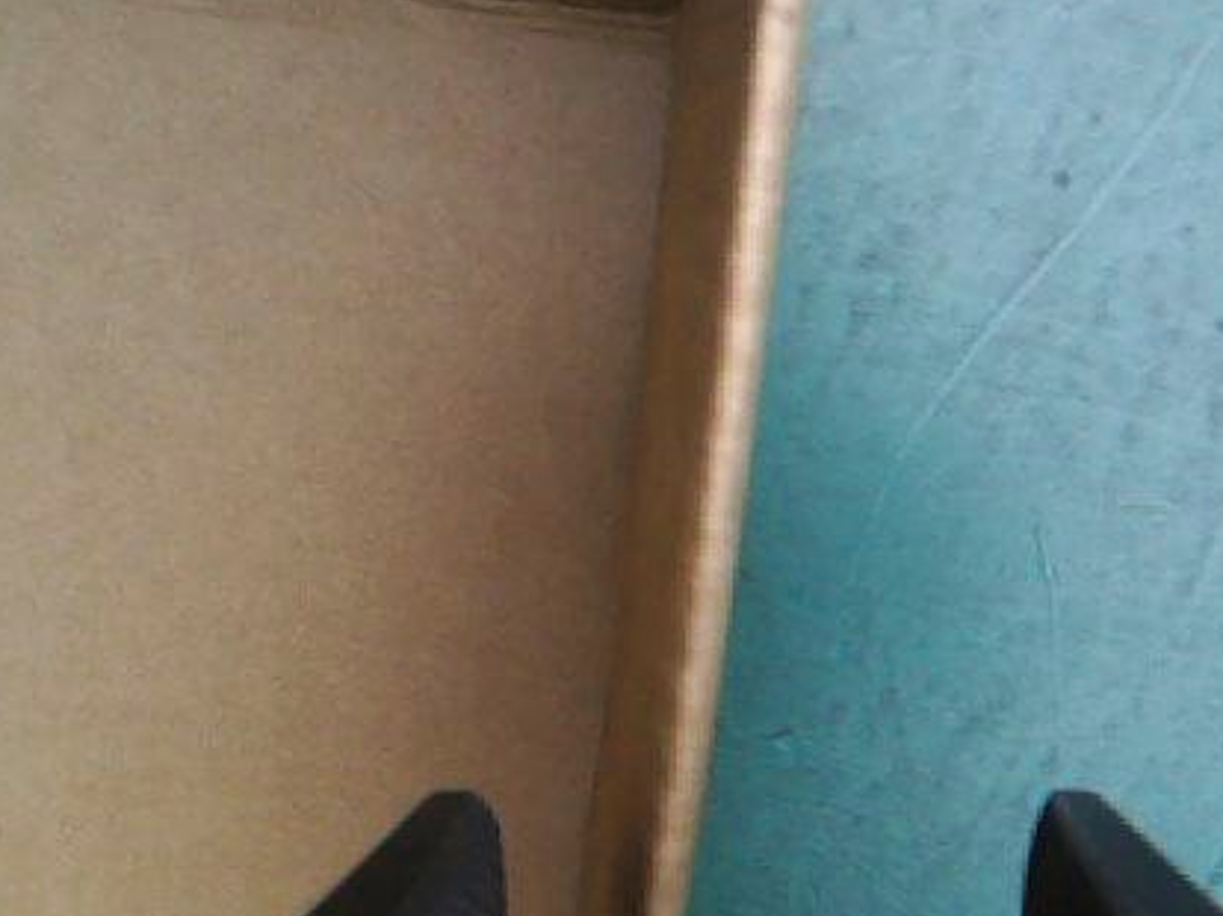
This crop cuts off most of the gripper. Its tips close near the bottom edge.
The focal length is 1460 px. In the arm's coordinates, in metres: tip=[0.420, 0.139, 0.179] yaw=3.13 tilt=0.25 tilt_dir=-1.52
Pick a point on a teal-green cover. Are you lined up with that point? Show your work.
Teal-green cover: pixel (1215, 406)
Going straight down, the gripper lands at: (754, 658)
Error right in the picture ~ 0.066 m
Error up in the picture ~ 0.039 m
Picture right, in the arm's axes = (cos(yaw), sin(yaw)) = (cos(3.13), sin(3.13)) = (-1.000, 0.012)
Picture up, in the arm's axes = (-sin(yaw), cos(yaw)) = (-0.012, -1.000)
Move = error right * picture right + error up * picture up = 0.066 * (-1.000, 0.012) + 0.039 * (-0.012, -1.000) = (-0.066, -0.038) m
Target = tip + move = (0.420, 0.139) + (-0.066, -0.038) = (0.354, 0.101) m
Distance to move = sqrt((-0.066)**2 + (-0.038)**2) = 0.076 m
Lined up (within 0.02 m)? 0.076 >= 0.02, so no
